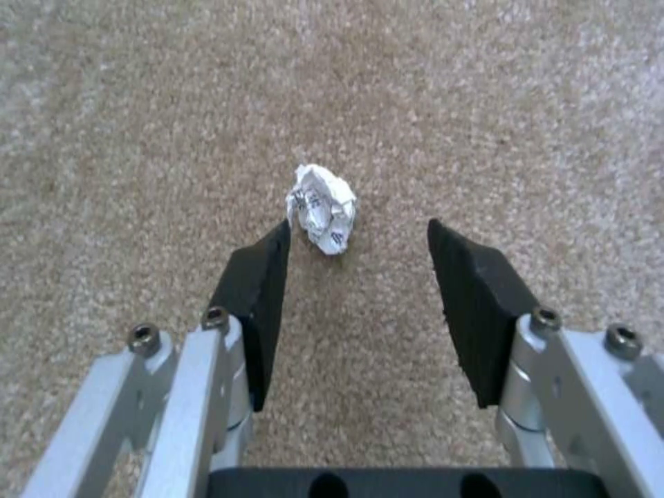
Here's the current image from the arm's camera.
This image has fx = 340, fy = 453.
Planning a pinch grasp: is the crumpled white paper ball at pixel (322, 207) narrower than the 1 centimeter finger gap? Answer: no
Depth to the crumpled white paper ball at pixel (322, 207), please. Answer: 0.148 meters
